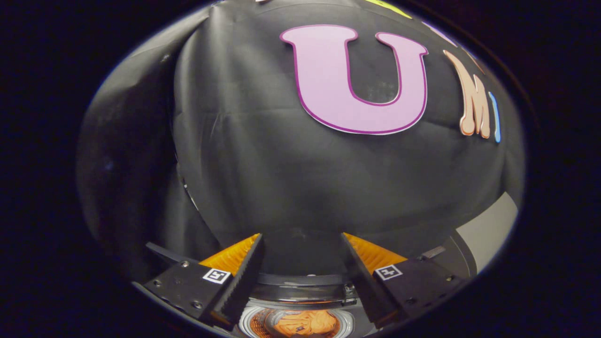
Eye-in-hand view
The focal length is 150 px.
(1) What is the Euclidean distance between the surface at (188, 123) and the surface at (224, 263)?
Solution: The distance separating the surface at (188, 123) and the surface at (224, 263) is roughly 26.5cm.
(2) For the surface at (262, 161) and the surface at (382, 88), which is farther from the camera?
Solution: Of the surface at (262, 161) and the surface at (382, 88), the one with the larger depth is the surface at (262, 161).
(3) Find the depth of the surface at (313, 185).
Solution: The camera is separated from the surface at (313, 185) by 33.9cm.
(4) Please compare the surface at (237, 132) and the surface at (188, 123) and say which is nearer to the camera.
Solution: Of the surface at (237, 132) and the surface at (188, 123), the one in front from the camera's view is the surface at (188, 123).
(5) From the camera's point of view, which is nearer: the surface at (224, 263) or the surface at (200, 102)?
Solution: Of the two, the surface at (224, 263) and the surface at (200, 102), the one nearest the camera is the surface at (224, 263).
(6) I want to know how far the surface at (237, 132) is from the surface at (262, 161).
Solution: The distance from the surface at (237, 132) to the surface at (262, 161) is 9.0cm.
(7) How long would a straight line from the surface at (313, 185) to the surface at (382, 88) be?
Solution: The 3D distance between the surface at (313, 185) and the surface at (382, 88) comes to 27.7cm.
